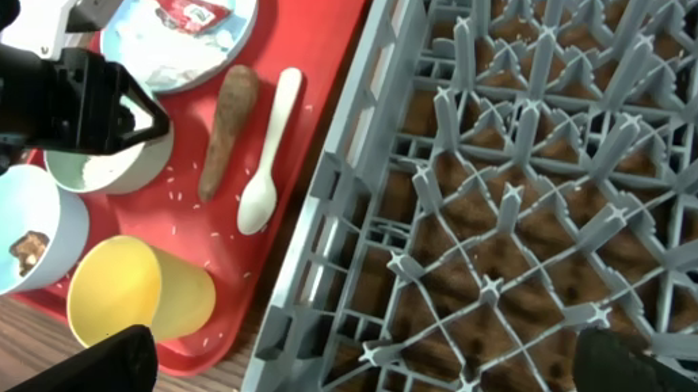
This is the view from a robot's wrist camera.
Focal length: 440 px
Tell me the distance between the camera and pixel (129,293). Give it in m. Digits only. 0.342
Which one is closer up, the yellow cup at pixel (125,289) or pixel (187,15)? yellow cup at pixel (125,289)
Pixel (227,8) farther than pixel (411,90) by, in m? Digits only. 0.082
Depth comparison between pixel (61,40) and pixel (171,167): which is farther? pixel (171,167)
I need the actual distance from the yellow cup at pixel (125,289) to pixel (171,167), not the on-screen one. Give it in m. Digits only. 0.128
Depth of pixel (672,309) from the viewer, in m? Digits only. 0.272
